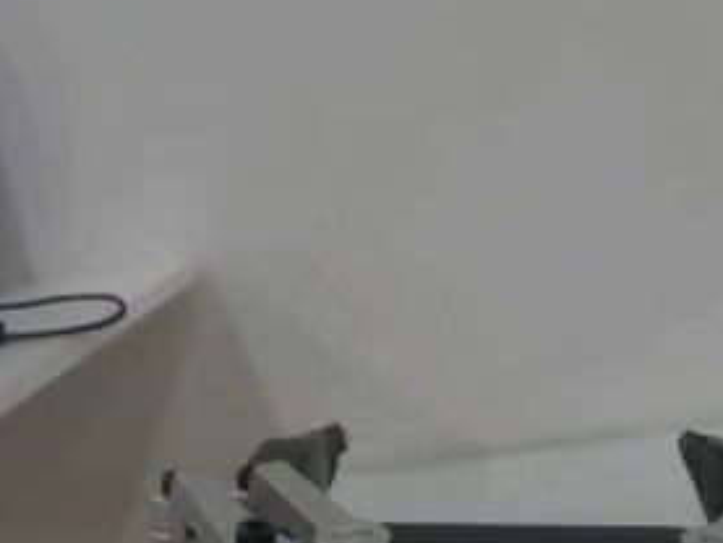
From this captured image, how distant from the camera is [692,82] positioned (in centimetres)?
60.6

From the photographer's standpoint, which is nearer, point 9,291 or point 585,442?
point 585,442

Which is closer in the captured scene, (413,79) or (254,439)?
(413,79)

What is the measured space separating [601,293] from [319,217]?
232 mm

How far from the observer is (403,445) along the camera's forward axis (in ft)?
2.394

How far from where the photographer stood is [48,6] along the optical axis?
70.2cm

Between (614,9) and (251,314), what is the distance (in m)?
0.377

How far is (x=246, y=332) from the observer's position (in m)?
0.736

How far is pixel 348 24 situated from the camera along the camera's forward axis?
2.142 feet

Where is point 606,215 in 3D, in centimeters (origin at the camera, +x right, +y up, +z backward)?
(19.0, 4.3, -64.4)

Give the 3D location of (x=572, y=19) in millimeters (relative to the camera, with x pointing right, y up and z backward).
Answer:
(157, 187, -615)

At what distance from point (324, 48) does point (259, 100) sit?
67mm

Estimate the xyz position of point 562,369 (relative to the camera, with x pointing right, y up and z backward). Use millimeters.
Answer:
(163, -79, -681)

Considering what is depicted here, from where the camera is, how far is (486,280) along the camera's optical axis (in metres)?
0.678

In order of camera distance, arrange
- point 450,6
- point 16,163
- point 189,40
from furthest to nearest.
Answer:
point 16,163 → point 189,40 → point 450,6

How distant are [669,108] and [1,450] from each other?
2.129 feet

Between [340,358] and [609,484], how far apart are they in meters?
0.239

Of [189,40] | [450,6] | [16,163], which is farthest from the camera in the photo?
[16,163]

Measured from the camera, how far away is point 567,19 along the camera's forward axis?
615 mm

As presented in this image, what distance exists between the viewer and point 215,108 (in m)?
0.693

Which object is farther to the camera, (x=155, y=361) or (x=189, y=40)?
(x=155, y=361)

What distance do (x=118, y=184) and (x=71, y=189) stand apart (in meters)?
0.041

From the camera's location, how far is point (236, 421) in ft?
2.496
